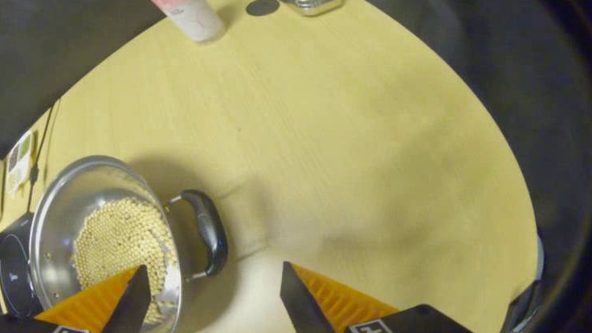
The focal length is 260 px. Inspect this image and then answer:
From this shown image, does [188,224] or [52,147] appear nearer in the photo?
[188,224]

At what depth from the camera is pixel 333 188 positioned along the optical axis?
244mm

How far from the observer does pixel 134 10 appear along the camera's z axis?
32.6cm

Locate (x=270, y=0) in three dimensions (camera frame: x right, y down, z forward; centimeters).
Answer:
(-1.4, -29.8, 33.3)

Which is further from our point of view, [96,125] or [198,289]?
[96,125]

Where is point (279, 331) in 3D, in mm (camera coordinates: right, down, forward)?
(-1, 184, 209)

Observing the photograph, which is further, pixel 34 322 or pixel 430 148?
pixel 430 148

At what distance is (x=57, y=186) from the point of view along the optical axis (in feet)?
0.720

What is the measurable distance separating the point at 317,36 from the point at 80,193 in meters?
0.394

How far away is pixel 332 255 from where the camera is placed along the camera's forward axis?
8.92 inches

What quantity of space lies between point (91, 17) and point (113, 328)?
0.526 metres

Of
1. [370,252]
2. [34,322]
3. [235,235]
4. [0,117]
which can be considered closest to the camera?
[34,322]

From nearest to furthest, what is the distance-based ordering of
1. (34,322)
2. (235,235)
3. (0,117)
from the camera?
(34,322), (235,235), (0,117)

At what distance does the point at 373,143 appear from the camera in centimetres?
24.9

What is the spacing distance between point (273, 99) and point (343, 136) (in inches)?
3.59

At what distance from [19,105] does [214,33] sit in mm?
517

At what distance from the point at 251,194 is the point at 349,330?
0.195 meters

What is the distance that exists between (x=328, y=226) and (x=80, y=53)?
0.561 m

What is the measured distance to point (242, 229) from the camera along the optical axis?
24.7cm

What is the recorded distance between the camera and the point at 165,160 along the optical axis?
28.6 centimetres

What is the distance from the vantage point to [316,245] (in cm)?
23.1

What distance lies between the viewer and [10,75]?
0.790 feet

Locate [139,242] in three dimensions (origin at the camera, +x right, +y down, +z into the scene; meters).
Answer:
(-0.182, 0.108, 0.256)
